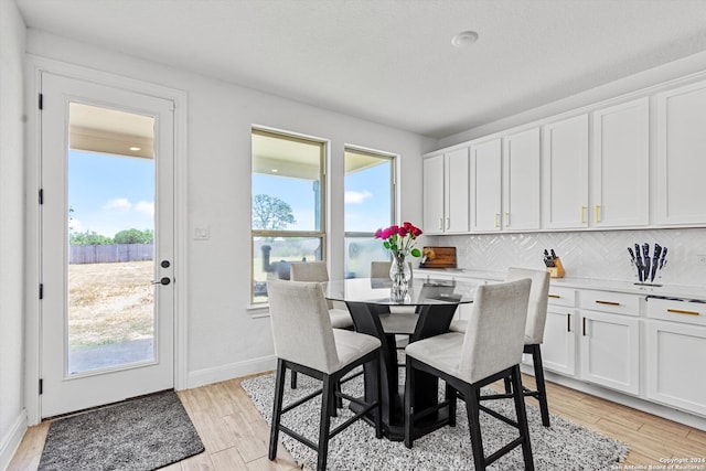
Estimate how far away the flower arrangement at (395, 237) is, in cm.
259.8
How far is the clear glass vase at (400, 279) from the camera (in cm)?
261.1
